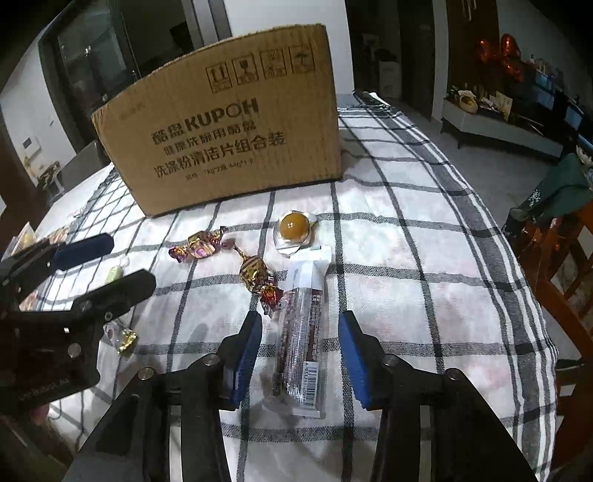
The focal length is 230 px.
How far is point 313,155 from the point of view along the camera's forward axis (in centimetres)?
19.4

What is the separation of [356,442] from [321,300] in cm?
9.0

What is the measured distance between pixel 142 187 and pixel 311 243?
0.195 m

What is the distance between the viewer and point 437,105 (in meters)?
1.713

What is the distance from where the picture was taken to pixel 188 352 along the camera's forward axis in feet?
0.450

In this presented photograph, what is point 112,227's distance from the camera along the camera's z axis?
0.261 m

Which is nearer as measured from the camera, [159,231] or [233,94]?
[233,94]

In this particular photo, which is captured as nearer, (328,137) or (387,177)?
(328,137)

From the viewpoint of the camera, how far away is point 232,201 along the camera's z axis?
0.229 m

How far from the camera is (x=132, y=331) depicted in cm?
14.8

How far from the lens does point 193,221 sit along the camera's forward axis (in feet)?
0.729

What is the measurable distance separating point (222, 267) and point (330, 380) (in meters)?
0.118

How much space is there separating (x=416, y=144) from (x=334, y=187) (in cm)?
15.2

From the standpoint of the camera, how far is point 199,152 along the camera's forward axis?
0.181 meters

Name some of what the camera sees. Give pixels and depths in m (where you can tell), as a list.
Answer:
- orange wooden chair (566, 267)
- orange jelly cup (294, 228): 0.175 m
- pale small candy (114, 274): 0.185 m

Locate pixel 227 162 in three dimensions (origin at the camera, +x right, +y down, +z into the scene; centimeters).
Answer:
(-6.8, -8.7, 19.4)

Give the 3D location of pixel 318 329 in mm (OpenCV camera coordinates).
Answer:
(11, 42, 126)

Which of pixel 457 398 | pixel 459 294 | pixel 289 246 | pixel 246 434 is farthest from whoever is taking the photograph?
pixel 289 246
